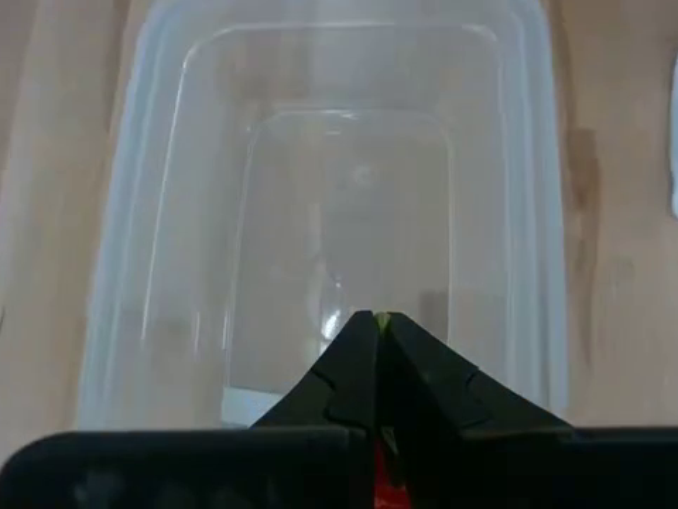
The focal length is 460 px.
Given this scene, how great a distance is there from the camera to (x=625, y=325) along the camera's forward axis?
15.5cm

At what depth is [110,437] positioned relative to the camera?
0.036 metres

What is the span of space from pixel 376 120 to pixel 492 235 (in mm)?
62

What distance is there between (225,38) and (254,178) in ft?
0.167

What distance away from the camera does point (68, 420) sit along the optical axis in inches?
6.84

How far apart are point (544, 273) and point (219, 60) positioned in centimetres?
12.3

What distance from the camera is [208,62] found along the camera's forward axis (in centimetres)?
15.5

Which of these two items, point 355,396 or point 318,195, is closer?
point 355,396

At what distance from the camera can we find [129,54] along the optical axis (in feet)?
0.660

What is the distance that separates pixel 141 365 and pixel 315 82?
0.387 feet

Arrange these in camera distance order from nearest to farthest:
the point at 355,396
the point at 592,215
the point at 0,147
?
1. the point at 355,396
2. the point at 592,215
3. the point at 0,147

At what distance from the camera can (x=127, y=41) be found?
0.202 metres

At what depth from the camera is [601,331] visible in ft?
0.512

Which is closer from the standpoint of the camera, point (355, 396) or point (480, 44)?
point (355, 396)

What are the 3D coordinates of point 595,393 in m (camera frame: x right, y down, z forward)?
(0.086, 0.047, 0.153)

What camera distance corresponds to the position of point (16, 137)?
7.86 inches

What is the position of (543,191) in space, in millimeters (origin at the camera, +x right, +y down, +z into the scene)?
(53, -16, 119)
